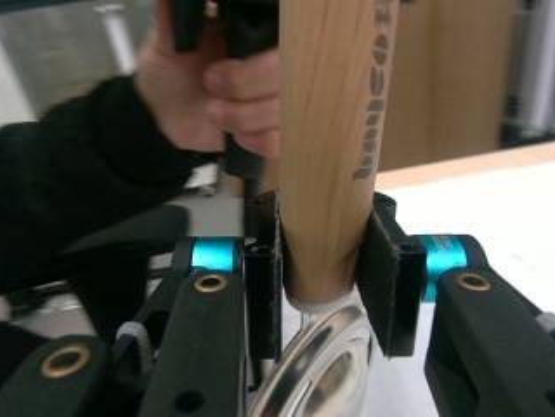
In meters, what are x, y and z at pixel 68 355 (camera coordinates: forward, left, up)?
(0.056, 0.031, -0.022)

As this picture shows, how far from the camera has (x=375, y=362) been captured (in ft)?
0.919

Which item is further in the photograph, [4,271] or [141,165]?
[4,271]

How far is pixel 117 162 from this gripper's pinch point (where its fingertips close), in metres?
0.194

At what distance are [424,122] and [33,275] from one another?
6.020 ft

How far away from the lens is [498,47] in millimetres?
1748

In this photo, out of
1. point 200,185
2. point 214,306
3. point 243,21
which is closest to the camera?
point 214,306

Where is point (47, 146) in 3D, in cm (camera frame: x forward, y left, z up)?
(26.3, 16.1, 4.3)

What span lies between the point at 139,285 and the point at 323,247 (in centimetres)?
36.4

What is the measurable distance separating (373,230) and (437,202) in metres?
0.421

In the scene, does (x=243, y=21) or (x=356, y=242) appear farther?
(x=243, y=21)

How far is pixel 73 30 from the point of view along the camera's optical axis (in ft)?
6.314

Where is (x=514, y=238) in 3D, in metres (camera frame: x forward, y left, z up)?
(0.384, -0.243, -0.031)

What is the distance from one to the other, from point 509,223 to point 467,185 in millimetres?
102

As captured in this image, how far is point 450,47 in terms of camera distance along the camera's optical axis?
1.705 m

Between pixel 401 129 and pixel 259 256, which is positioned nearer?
pixel 259 256

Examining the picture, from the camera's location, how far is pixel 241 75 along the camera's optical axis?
192mm

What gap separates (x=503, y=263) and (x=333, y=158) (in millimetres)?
344

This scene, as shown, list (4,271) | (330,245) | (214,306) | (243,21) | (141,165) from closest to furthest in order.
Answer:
(214,306)
(330,245)
(243,21)
(141,165)
(4,271)

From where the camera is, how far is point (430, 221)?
43.5cm

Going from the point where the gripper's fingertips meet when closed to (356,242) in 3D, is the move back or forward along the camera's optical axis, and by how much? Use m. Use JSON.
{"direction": "back", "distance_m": 0.019}

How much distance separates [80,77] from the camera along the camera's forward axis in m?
2.025

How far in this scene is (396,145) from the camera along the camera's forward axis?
74.27 inches

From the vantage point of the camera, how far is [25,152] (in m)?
0.273

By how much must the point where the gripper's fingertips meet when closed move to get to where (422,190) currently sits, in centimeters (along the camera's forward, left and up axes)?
(39.3, -18.5, 3.1)

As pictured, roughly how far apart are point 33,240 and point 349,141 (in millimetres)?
306

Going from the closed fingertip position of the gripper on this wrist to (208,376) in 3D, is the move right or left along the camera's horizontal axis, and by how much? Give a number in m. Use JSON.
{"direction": "left", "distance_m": 0.018}
